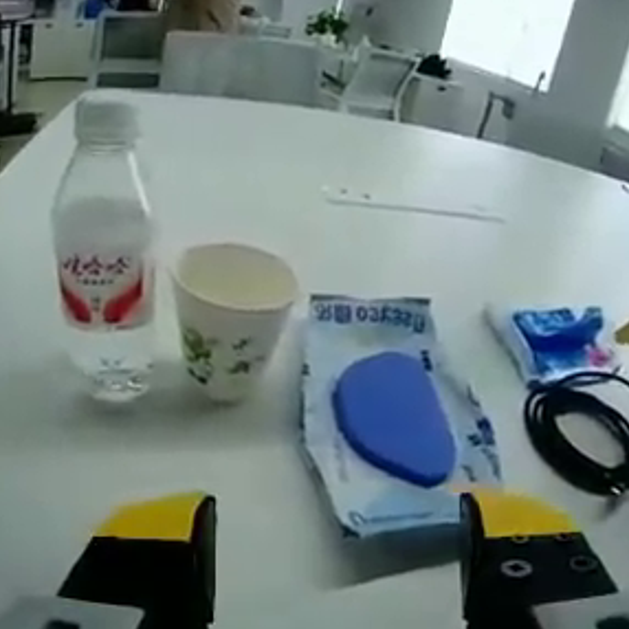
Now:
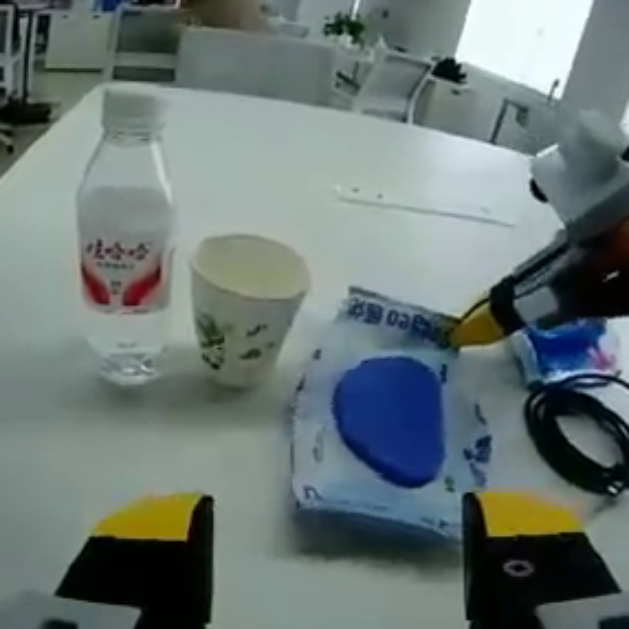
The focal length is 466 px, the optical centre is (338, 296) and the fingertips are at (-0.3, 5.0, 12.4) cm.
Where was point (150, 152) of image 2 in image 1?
[126, 163]
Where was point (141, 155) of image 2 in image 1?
[117, 165]
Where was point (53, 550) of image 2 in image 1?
[47, 569]
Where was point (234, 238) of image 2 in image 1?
[217, 248]
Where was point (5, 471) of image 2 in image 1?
out of view
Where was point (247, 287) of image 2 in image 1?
[231, 298]
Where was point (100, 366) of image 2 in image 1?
[86, 383]
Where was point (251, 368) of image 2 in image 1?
[240, 382]
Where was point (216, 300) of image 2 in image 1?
[201, 313]
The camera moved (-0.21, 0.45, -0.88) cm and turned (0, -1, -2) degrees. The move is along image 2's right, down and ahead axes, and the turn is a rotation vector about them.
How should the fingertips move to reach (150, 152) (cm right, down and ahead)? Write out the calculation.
Match in image 1: (126, 163)
Lens distortion: too large to triangulate
Depth ~ 20.6 cm
Right of the camera ~ -9.2 cm
Down from the camera ~ -7.0 cm
Offset = (right, down, depth) - fingertips = (-9.2, -7.0, 20.6) - (-0.3, 5.0, 12.4) = (-8.9, -12.0, 8.2) cm
Between the fingers? no
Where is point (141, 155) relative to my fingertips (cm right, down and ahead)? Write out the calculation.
Match in image 1: (117, 165)
Lens distortion: too large to triangulate
Depth ~ 20.3 cm
Right of the camera ~ -9.5 cm
Down from the camera ~ -6.8 cm
Offset = (right, down, depth) - fingertips = (-9.5, -6.8, 20.3) - (-0.3, 5.0, 12.4) = (-9.2, -11.8, 7.9) cm
Between the fingers? no
